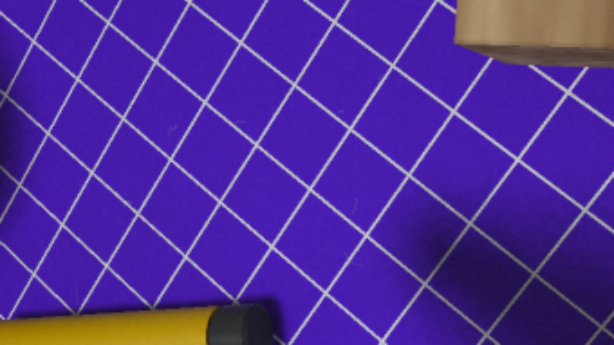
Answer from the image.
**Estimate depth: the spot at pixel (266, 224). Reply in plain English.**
Close to 19.2 cm.

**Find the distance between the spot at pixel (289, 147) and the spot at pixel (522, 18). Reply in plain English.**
My estimate is 8.1 cm.

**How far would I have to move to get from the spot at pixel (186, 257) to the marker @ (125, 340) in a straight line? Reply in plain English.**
It's about 2.5 cm.

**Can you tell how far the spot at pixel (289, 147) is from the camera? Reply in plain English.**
Close to 18.7 cm.

